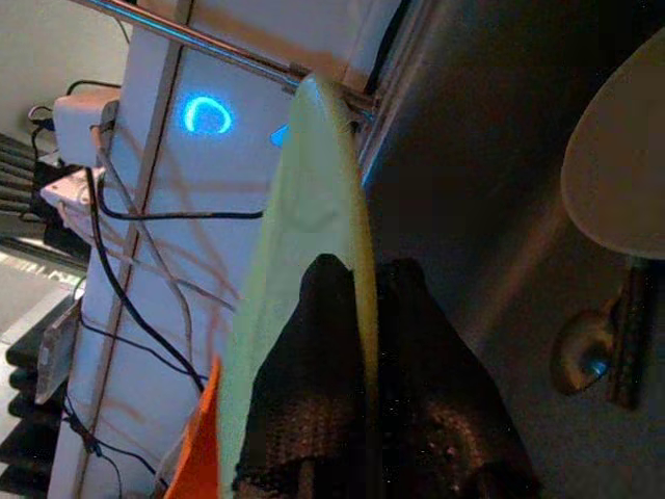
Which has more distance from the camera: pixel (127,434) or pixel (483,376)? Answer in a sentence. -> Pixel (127,434) is the more distant one.
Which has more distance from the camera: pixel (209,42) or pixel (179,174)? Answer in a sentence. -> Pixel (179,174) is the more distant one.
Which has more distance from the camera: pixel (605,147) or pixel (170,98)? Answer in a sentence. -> Pixel (170,98) is the more distant one.
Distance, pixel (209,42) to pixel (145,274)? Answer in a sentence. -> That's roughly 0.290 metres.
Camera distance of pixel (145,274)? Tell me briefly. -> Roughly 0.509 metres from the viewpoint.
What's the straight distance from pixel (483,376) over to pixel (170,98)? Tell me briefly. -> Somewhere around 0.440 metres.
